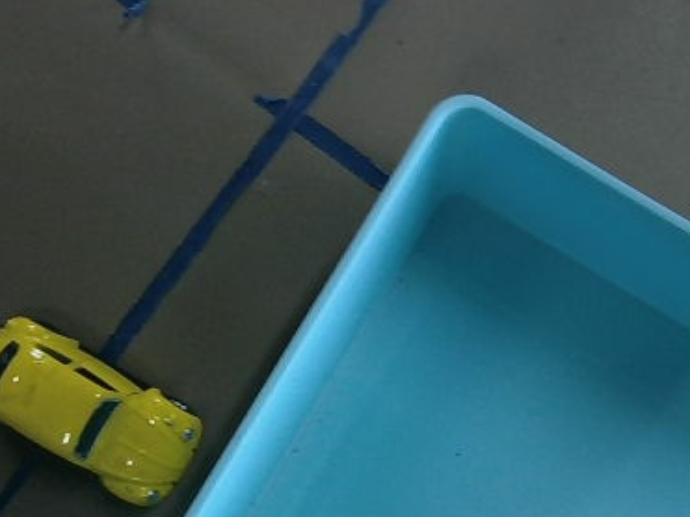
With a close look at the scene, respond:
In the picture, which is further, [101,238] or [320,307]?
[101,238]

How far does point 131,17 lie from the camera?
0.421 meters

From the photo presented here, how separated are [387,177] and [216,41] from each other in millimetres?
104

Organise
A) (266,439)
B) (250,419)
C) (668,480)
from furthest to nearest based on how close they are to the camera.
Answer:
1. (668,480)
2. (266,439)
3. (250,419)

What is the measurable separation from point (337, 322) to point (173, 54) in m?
0.165

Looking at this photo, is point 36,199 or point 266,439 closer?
point 266,439

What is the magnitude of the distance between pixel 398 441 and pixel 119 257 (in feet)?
0.514

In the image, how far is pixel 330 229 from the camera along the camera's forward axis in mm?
402

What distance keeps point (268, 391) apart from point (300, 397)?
0.237ft

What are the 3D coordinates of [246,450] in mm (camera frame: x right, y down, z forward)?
(-36, 70, 307)

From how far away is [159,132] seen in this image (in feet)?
1.357

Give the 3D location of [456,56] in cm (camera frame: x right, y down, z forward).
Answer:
(5.2, -9.4, 40.8)

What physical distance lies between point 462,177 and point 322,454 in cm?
13.9

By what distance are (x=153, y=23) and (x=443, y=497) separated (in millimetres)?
261

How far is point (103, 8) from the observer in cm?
42.3

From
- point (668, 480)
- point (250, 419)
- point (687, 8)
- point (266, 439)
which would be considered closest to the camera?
point (250, 419)

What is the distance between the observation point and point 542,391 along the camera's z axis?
38.4 cm

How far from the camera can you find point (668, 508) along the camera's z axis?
37.5 cm

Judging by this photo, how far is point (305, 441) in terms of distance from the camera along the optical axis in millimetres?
388

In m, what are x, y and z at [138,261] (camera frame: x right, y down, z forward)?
(-0.097, 0.001, 0.407)

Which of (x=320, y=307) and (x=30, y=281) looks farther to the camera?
(x=30, y=281)

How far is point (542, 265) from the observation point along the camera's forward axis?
0.391 metres

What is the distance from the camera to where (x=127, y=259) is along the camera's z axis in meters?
0.407
